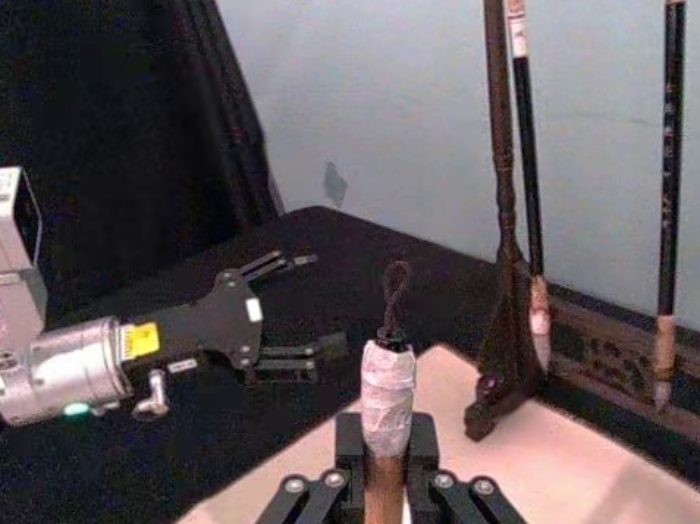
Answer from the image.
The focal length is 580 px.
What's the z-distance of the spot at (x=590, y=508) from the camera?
0.361 metres.
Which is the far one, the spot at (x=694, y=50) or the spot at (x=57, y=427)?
The spot at (x=57, y=427).
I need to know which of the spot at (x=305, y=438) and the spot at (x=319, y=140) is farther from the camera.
The spot at (x=319, y=140).
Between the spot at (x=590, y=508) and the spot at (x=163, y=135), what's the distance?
0.830 metres.
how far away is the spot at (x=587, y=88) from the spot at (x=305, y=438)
0.369 metres.
